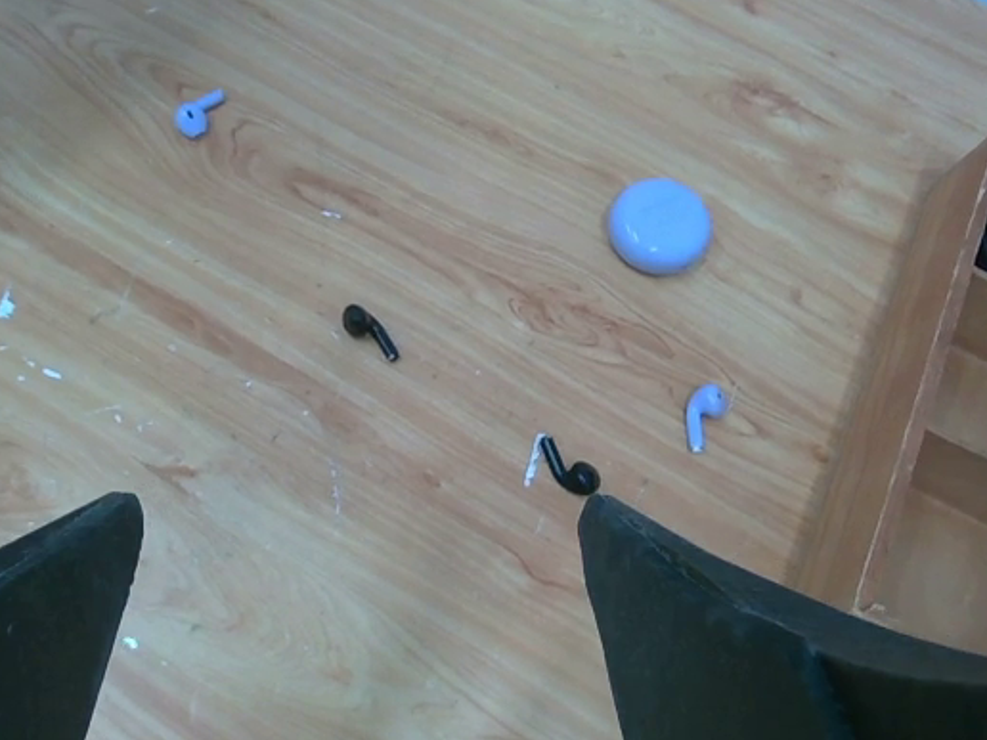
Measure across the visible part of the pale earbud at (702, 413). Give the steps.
Physical size ≈ 2.8 cm
Edge pixels: (687, 439), (719, 387)
Size in pixels = √((719 − 687)² + (439 − 387)²) = 61 px
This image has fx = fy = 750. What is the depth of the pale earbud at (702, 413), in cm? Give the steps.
Depth = focal length × physical size ÷ size in pixels = 750 × 2.8 ÷ 61 = 34.4 cm
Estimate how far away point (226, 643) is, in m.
0.300
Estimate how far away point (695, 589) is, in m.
0.097
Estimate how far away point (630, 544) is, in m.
0.123
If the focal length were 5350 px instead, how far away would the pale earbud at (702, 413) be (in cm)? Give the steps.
Depth = focal length × physical size ÷ size in pixels = 5350 × 2.8 ÷ 61 = 245.6 cm
